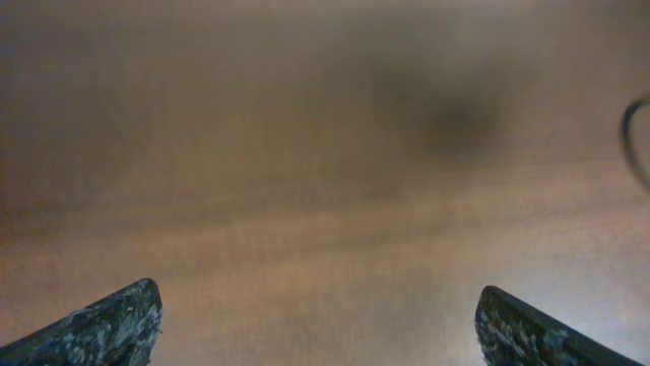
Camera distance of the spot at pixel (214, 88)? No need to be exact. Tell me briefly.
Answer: It's roughly 39 cm from the lens.
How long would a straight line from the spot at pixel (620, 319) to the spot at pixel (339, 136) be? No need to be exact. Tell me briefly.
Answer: Roughly 37 cm in a straight line.
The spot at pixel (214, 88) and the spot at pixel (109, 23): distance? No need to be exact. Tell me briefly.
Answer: Approximately 16 cm.
